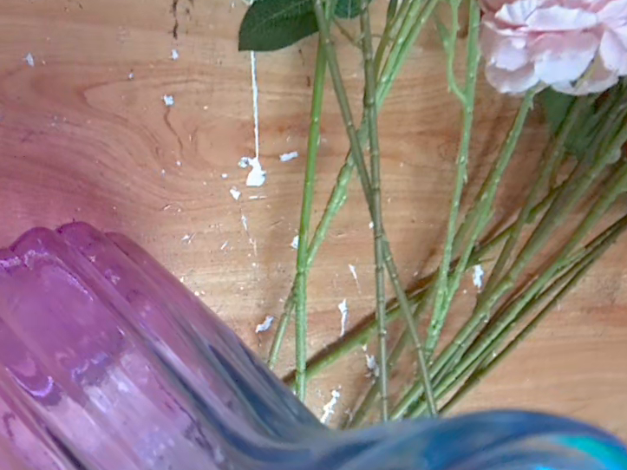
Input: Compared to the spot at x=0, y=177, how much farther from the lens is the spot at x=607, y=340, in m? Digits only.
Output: 0.283
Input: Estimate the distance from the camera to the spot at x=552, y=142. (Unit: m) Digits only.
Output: 0.416
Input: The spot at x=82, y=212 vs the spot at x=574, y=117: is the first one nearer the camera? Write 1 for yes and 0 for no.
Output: 1
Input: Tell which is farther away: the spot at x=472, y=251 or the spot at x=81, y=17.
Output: spot at x=472, y=251
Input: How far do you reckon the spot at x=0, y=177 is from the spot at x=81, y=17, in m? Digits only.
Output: 0.071
